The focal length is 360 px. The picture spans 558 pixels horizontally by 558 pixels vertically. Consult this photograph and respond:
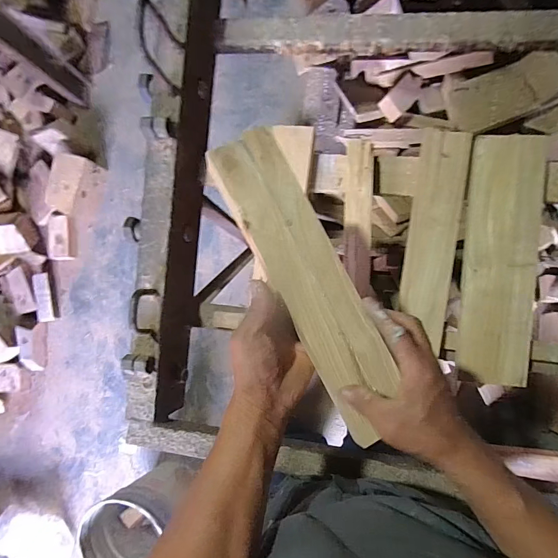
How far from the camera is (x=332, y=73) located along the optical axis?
4.571ft

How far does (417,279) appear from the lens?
0.59 metres

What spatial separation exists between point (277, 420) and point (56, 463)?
164.8 cm

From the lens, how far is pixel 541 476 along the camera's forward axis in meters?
0.86

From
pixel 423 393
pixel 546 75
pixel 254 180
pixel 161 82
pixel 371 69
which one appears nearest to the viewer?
pixel 423 393

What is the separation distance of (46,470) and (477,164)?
1923 mm

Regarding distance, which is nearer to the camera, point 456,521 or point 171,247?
point 456,521

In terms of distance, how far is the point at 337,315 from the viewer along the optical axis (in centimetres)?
37.7

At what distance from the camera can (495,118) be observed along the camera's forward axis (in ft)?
3.44

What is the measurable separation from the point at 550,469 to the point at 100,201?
70.12 inches

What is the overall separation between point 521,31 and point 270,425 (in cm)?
74.0

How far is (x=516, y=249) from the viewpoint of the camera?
0.55 m

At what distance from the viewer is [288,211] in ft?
1.31

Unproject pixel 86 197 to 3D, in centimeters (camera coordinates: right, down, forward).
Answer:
(-73.2, -29.1, 154.8)

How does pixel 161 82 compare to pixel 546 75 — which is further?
pixel 546 75

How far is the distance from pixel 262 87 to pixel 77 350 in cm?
125.9

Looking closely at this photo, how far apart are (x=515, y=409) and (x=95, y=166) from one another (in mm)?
1770

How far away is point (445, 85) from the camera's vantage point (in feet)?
3.75

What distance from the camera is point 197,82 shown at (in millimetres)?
722

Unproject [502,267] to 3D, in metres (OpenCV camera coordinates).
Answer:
(0.354, -0.015, 0.557)

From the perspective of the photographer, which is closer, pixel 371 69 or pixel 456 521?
pixel 456 521

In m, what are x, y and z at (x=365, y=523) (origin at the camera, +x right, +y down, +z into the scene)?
(0.077, 0.218, 0.289)

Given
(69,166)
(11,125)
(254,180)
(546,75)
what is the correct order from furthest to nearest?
(11,125) → (69,166) → (546,75) → (254,180)
